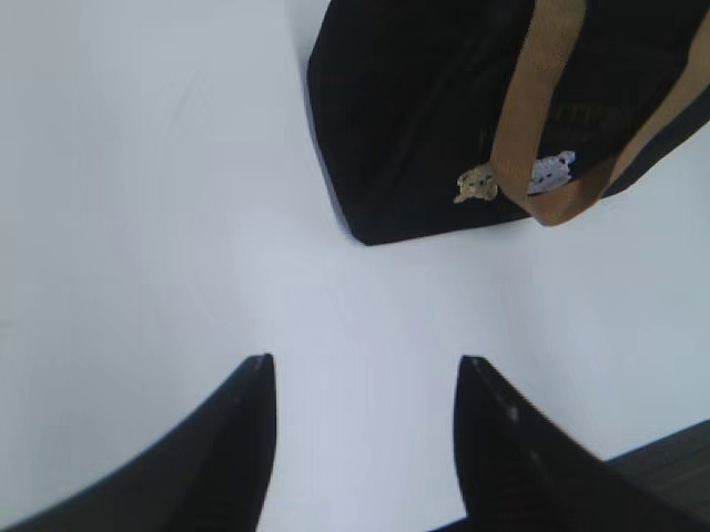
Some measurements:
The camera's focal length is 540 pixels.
The point at 468,280 and the point at 412,194 differ in depth, and the closer of them is the point at 412,194.
The camera depth at the point at 101,98 is 35 centimetres.
From where the picture was taken, the point at 423,479 is about 32 centimetres away.
By my estimate, the point at 13,119 is 34 centimetres from the camera.
The camera depth at the point at 468,502 is 11 centimetres.
